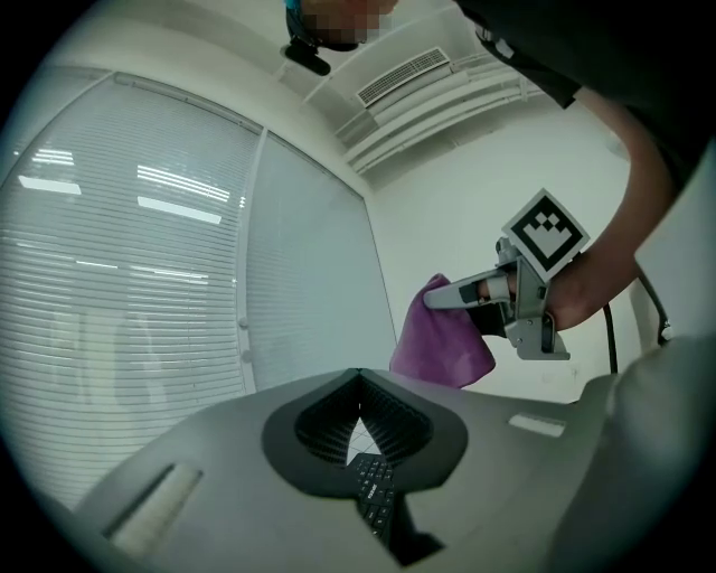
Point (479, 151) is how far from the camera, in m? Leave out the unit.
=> 1.116
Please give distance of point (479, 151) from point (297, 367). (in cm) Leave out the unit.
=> 214.7
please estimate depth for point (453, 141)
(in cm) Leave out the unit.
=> 126.6
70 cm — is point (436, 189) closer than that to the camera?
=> No
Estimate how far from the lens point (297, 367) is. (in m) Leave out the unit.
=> 0.592
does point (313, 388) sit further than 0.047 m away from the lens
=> Yes
